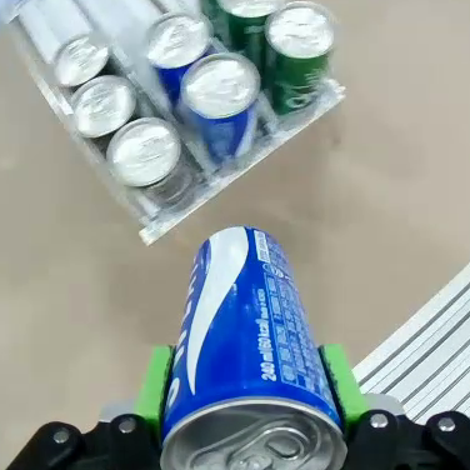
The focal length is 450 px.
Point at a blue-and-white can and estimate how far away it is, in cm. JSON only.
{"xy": [221, 85], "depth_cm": 31.2}
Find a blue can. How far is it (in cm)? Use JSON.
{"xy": [178, 39], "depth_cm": 31.9}
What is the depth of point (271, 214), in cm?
44.4
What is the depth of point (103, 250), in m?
0.44
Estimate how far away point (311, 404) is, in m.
0.10
